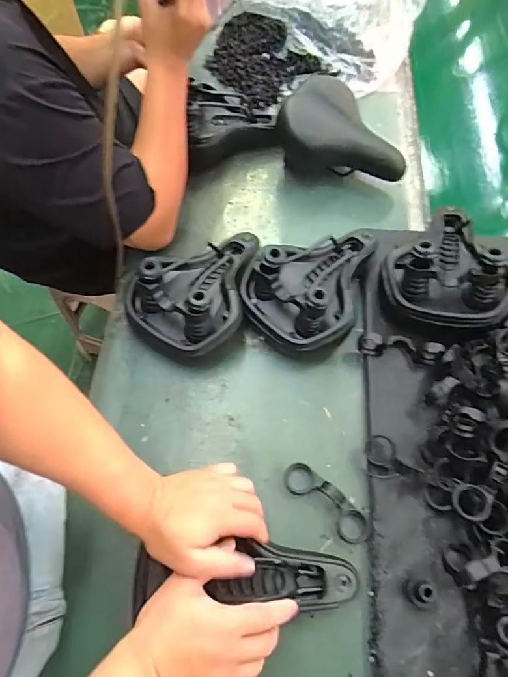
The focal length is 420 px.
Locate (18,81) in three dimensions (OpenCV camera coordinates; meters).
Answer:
(-0.270, -0.296, 0.487)

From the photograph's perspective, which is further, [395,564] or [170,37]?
[170,37]

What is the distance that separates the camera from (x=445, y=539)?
52.2 centimetres

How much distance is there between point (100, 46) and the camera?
84.4 cm

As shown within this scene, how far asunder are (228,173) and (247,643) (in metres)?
0.77

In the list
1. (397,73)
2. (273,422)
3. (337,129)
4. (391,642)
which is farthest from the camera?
(397,73)

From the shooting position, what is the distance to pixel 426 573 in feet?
1.66

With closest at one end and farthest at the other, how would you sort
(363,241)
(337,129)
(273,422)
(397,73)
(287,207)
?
(273,422) → (363,241) → (337,129) → (287,207) → (397,73)

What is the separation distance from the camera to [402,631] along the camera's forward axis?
0.49 meters

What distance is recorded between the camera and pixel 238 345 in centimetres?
66.5

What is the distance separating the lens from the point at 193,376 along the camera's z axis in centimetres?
64.8

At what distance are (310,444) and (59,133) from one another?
52.5 cm

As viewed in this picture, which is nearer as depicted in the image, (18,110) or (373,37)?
(18,110)

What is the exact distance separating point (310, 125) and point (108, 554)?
0.76m

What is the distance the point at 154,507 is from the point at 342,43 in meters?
1.09

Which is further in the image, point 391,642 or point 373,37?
point 373,37

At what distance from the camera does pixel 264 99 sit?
935 mm

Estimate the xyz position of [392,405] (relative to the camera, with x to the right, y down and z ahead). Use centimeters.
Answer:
(19.8, 9.6, 60.6)

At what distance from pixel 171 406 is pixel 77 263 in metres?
0.35

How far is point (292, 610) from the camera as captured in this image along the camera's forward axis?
0.44m

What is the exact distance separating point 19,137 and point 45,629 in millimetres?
560

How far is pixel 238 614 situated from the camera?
40.3 cm

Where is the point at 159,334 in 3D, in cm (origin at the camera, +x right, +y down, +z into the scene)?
(-13.7, -0.6, 61.7)
